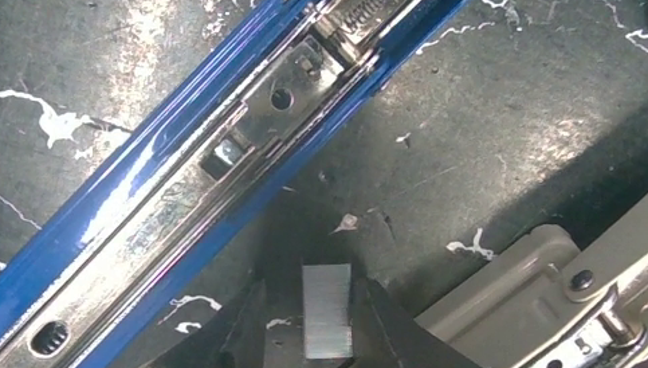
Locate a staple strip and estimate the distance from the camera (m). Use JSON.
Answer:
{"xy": [326, 308], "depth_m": 0.152}

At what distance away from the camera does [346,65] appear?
112mm

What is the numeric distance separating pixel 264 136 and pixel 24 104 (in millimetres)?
64

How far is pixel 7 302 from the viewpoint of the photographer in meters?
0.14

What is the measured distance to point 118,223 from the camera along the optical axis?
0.12 m

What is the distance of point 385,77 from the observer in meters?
0.11

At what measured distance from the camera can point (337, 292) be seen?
0.497 feet

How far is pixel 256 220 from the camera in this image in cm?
14.7

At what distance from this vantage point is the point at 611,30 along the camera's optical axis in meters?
0.14

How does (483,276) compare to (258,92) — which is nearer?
(258,92)

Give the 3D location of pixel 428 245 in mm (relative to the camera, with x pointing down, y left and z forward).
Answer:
(16, -27, 151)

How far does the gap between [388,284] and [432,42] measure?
62mm

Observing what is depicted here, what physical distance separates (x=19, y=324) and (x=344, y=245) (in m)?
0.08

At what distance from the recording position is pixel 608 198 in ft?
0.49

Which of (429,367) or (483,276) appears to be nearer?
(429,367)

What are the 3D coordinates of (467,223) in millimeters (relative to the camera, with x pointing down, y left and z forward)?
(10, -37, 150)

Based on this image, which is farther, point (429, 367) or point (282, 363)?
point (282, 363)

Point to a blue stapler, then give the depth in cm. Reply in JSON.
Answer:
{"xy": [191, 204], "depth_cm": 11.7}

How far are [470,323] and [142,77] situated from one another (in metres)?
0.10
